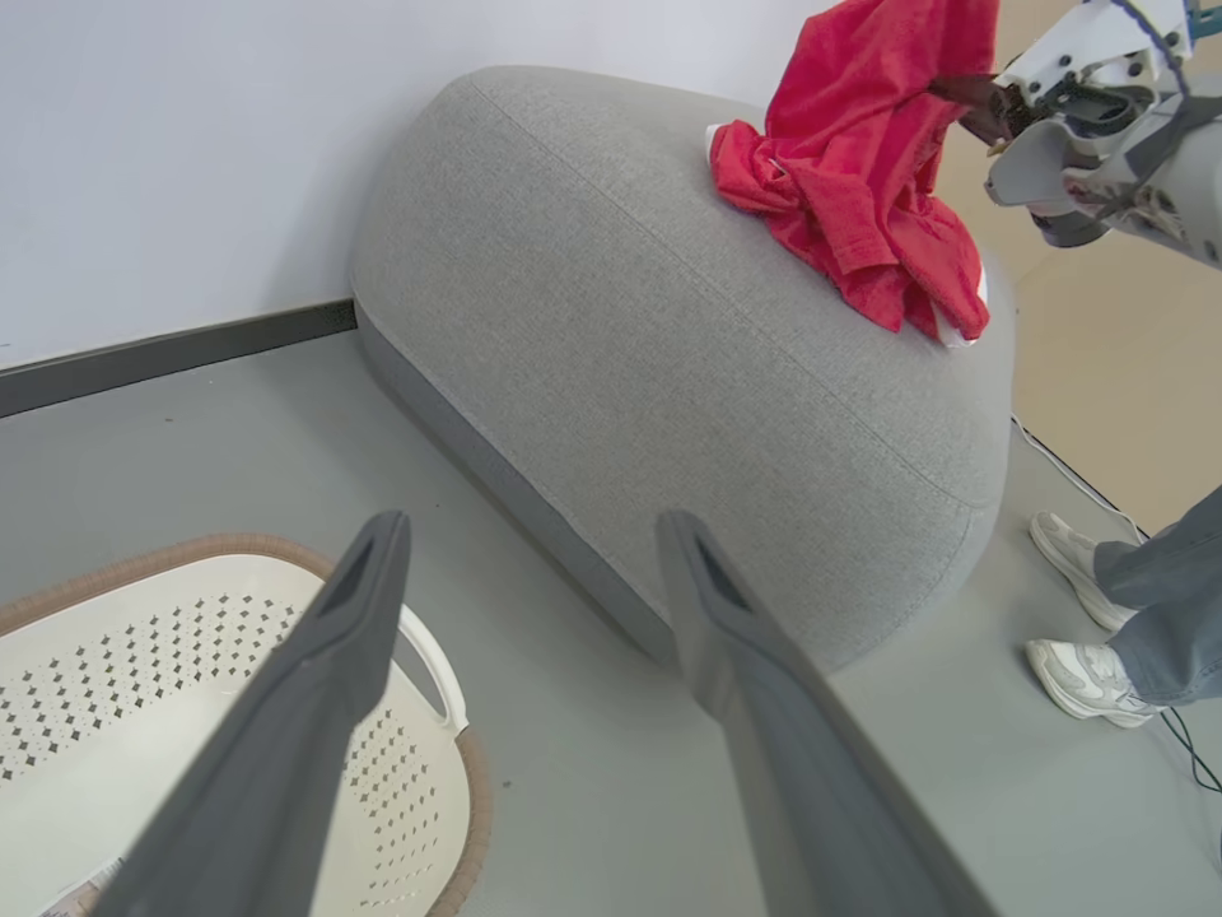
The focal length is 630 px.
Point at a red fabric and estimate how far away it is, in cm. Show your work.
Position in the image: (833, 176)
Edge pixels: (710, 162), (935, 168)
Span in pixels = √((935 - 710)² + (168 - 162)²) = 225 px
Actual span ≈ 14.9 cm
Distance = focal length · actual span / span in pixels = 630 · 14.9 / 225 = 41.7 cm
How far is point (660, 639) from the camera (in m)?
0.52
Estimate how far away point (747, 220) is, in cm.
44.4
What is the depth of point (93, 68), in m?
0.34
